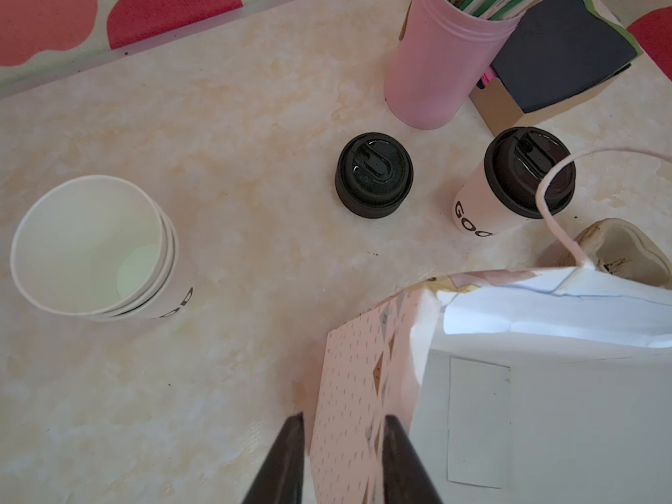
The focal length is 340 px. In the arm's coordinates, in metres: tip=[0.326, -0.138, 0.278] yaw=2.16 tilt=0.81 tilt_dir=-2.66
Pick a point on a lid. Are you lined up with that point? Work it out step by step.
Lid: at (374, 167)
Spot straight below the gripper: (308, 384)
Gap right in the image ≈ 0.067 m
Gap up in the image ≈ 0.212 m
Image right, in the arm's axes = (cos(yaw), sin(yaw)) = (cos(2.16), sin(2.16)) = (-0.556, 0.831)
Image up, in the arm's axes = (-sin(yaw), cos(yaw)) = (-0.831, -0.556)
Move = gap right · image right + gap up · image up = 0.067 · (-0.556, 0.831) + 0.212 · (-0.831, -0.556) = (-0.213, -0.062) m
Target = tip + move = (0.326, -0.138) + (-0.213, -0.062) = (0.113, -0.200) m
Distance to move = √((-0.213)² + (-0.062)²) = 0.222 m
Lined up (within 0.02 m)? 0.222 ≥ 0.02, so no
